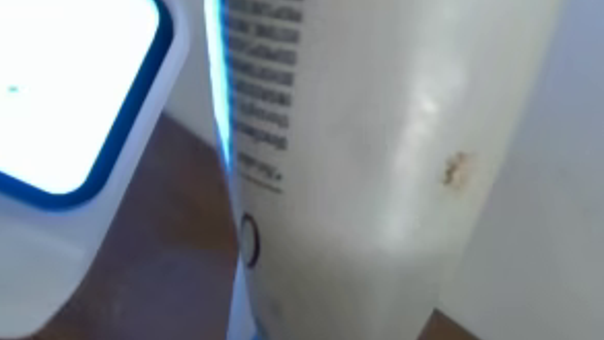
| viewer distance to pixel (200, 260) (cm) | 31.9 |
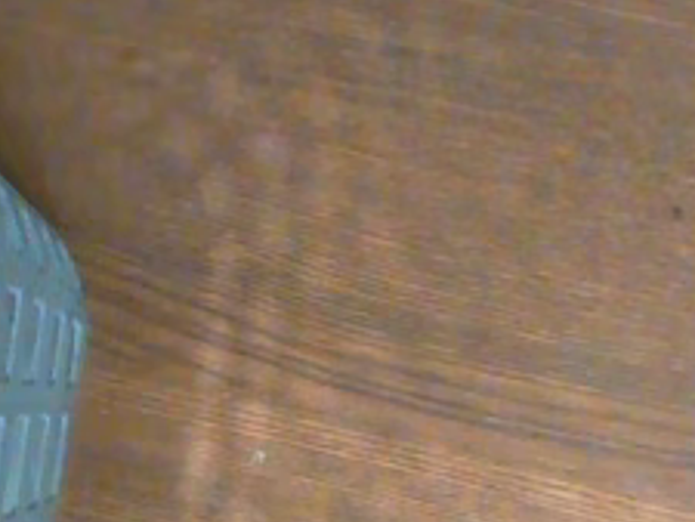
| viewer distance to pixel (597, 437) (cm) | 36.9 |
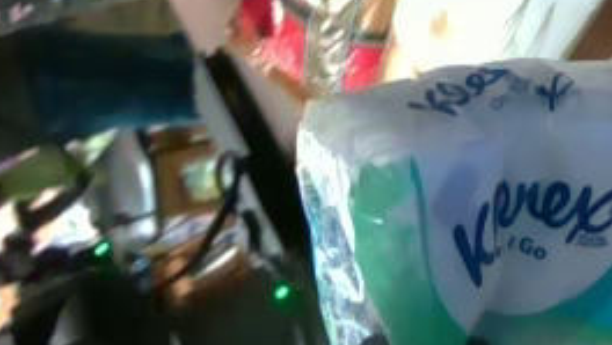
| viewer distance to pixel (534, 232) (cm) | 9.1 |
